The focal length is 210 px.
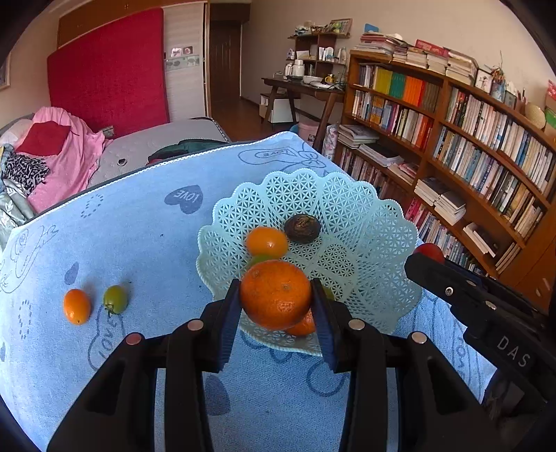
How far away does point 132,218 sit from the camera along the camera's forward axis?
272 millimetres

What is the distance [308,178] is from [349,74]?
1.583 meters

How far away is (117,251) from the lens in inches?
8.93

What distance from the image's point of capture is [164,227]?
10.32 inches

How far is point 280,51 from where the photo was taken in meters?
2.345

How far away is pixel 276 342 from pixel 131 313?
0.525ft

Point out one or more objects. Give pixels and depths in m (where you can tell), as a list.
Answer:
- pale green lattice basket [348,209]: 0.257 m
- tall bookshelf [452,139]
- orange mandarin [276,294]: 0.099 m
- blue towel [139,236]: 0.247 m
- dark brown round fruit [302,228]: 0.235 m
- green tomato [115,299]: 0.163 m

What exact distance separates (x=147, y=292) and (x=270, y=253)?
141 mm

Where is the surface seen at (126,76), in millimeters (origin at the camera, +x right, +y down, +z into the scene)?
(-1829, -1881, 1614)

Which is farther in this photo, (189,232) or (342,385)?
(189,232)

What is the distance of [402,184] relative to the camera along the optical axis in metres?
1.206

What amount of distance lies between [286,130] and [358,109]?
1.344 meters

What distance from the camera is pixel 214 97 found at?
414.8cm

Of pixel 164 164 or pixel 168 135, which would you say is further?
pixel 168 135

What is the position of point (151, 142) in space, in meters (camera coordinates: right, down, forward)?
(-0.968, -0.684, 1.365)

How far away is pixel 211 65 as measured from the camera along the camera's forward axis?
11.957 ft

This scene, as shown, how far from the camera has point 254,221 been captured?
0.824ft
